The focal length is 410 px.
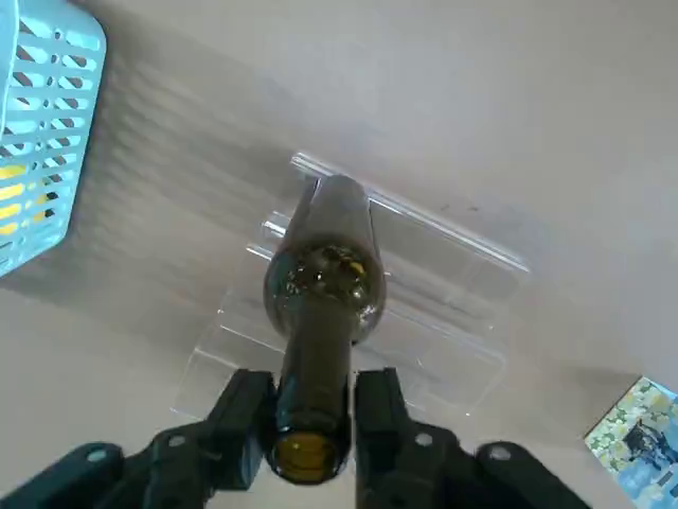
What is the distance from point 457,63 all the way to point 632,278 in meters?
0.322

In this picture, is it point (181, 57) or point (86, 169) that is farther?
point (86, 169)

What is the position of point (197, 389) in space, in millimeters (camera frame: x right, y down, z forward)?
(-192, 173, 541)

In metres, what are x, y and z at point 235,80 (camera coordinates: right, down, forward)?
(-0.109, -0.182, 0.416)

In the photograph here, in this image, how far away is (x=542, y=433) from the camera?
0.552 m

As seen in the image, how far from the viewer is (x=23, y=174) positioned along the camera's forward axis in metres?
0.350

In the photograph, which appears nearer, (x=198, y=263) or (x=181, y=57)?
(x=181, y=57)

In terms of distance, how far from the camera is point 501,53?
402mm

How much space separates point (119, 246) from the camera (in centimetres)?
47.8

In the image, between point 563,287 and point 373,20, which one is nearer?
point 373,20

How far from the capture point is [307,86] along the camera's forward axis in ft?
1.365

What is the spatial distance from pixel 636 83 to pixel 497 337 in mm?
309

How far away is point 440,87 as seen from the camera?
41.4cm

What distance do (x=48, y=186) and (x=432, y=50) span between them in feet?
1.310

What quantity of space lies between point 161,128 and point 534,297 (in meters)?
0.463

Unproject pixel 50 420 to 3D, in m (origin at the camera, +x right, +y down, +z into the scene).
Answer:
(-0.406, 0.225, 0.565)

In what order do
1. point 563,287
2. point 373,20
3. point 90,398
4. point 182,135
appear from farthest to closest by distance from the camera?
point 90,398, point 563,287, point 182,135, point 373,20

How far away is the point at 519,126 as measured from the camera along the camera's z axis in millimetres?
424

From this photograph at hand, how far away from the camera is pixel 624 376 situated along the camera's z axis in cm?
52.0

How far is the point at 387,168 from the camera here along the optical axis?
1.447 ft

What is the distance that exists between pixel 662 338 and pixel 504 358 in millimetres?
193

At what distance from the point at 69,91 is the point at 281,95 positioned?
0.637 feet

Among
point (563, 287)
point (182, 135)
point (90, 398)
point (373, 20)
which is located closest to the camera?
point (373, 20)
